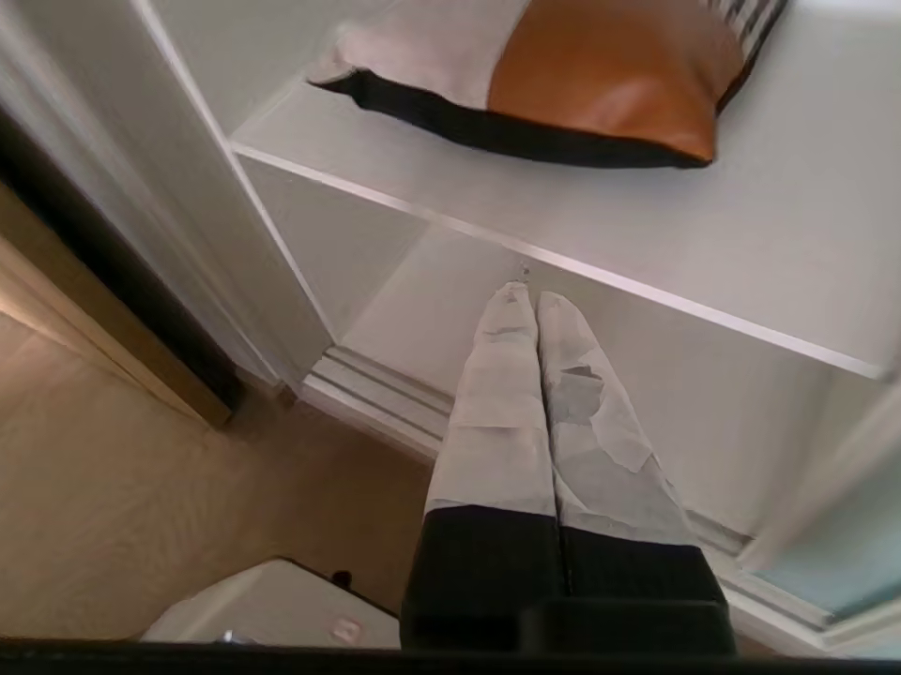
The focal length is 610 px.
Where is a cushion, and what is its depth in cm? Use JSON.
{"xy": [587, 82], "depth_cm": 47.6}
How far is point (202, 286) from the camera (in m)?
0.824
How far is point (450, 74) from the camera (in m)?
0.529
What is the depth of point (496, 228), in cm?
55.5
